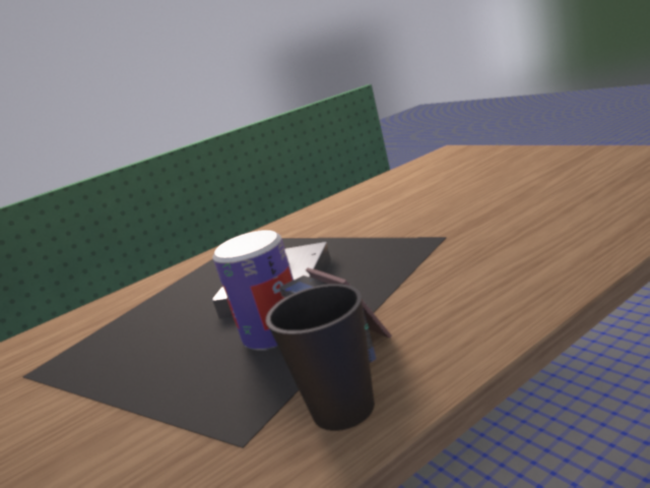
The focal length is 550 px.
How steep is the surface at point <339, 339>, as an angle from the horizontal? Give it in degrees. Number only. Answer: 83
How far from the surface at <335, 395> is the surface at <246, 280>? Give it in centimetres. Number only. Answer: 17.5
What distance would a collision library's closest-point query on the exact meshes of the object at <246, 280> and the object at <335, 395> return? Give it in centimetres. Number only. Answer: 9.7
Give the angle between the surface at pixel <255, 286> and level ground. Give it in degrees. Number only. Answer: 90
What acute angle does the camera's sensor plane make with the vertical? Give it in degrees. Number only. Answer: 19
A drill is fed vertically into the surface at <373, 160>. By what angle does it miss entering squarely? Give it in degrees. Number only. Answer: 90
